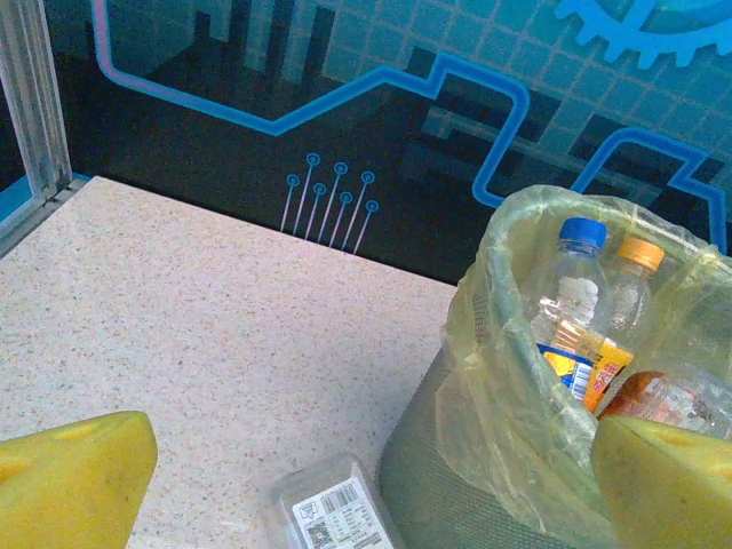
Question: Q: how far are the fingertips from the bin at (x=503, y=344)? In cm, please. Tell me briefly.
Answer: Around 12.6 cm to the bin at (x=503, y=344).

